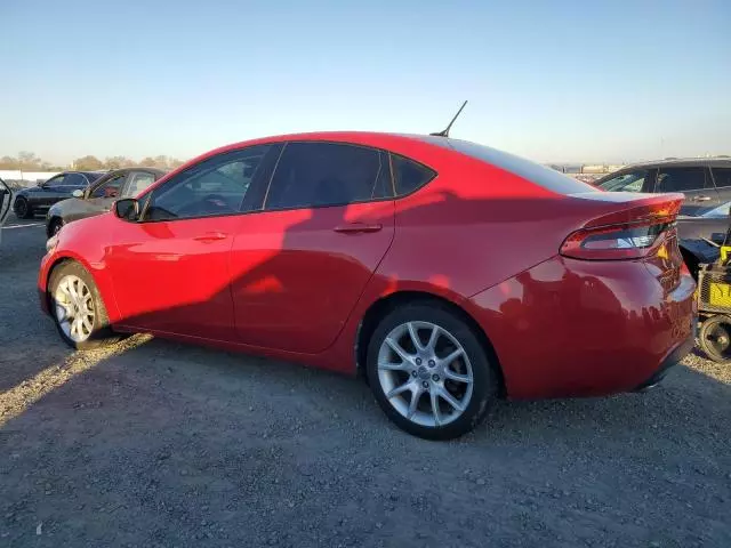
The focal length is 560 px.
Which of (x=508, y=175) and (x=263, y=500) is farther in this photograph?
(x=508, y=175)

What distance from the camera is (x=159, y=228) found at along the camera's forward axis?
399cm

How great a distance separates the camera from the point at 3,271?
8125 mm

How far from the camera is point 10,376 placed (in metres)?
3.89

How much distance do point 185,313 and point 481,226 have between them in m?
2.17

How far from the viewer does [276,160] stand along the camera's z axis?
3.63m

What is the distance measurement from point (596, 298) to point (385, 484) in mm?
1290

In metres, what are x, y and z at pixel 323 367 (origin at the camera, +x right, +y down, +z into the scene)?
(-0.25, 0.56, 3.40)

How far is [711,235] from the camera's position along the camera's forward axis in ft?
18.3

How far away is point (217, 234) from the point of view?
3.65m

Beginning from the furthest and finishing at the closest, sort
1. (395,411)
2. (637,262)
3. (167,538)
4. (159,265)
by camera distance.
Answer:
(159,265), (395,411), (637,262), (167,538)

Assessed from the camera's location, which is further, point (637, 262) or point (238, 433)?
point (238, 433)

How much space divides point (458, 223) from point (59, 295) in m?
3.40

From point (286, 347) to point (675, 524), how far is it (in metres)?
2.20

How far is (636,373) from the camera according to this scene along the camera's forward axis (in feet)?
8.66

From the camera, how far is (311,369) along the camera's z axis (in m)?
4.07

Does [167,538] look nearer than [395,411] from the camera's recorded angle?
Yes

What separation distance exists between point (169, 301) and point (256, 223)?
0.95 m

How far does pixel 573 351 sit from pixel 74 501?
7.65 feet

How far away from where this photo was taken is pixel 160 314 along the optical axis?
4.02 m

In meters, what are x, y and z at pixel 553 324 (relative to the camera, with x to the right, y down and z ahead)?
(0.88, 0.24, 2.64)

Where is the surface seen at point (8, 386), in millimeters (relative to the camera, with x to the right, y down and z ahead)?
(-2347, 740, 3709)

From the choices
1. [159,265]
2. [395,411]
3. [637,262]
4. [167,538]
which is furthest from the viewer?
[159,265]
